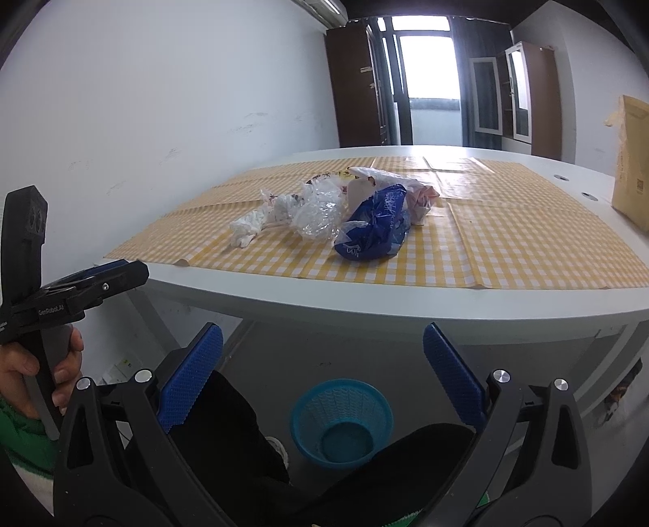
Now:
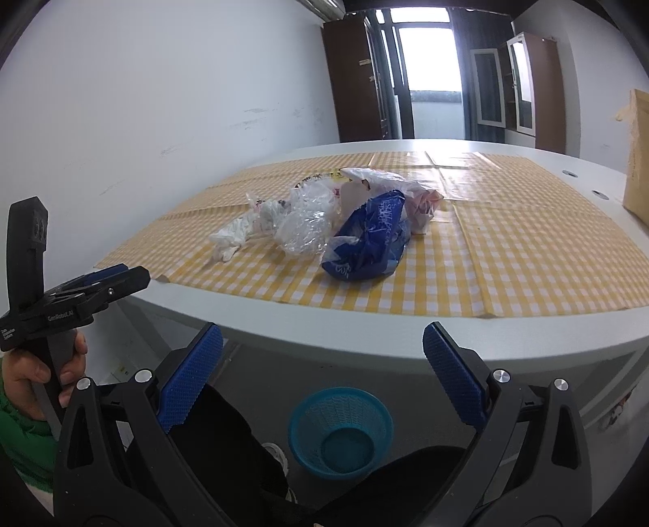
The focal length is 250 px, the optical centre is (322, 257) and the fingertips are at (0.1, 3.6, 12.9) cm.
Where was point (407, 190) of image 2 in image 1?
[407, 185]
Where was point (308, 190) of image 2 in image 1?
[319, 186]
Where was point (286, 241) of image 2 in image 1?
[303, 226]
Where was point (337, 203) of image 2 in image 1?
[345, 199]
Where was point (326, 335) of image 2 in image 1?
[341, 301]
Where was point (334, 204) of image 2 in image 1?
[342, 199]
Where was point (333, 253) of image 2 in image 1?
[345, 236]
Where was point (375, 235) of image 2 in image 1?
[381, 220]
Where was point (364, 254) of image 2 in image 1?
[372, 236]
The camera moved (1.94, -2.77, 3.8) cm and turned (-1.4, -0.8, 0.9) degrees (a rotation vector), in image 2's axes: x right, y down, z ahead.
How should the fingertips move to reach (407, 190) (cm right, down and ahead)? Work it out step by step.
Same point in image 1: (407, 185)
Lens distortion: too large to triangulate
Estimated depth ≈ 27.6 cm
Right of the camera ≈ 10.0 cm
Down from the camera ≈ -8.0 cm
From the fingertips = (right, down, depth) - fingertips = (10.0, -8.0, 27.6) - (0.1, 3.6, 12.9) = (9.9, -11.6, 14.7) cm
Between the fingers? no
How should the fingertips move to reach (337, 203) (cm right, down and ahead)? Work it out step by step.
Same point in image 1: (345, 199)
Lens distortion: too large to triangulate
Estimated depth ≈ 36.9 cm
Right of the camera ≈ 2.3 cm
Down from the camera ≈ -8.1 cm
From the fingertips = (right, down, depth) - fingertips = (2.3, -8.1, 36.9) - (0.1, 3.6, 12.9) = (2.2, -11.7, 24.0) cm
Between the fingers? no
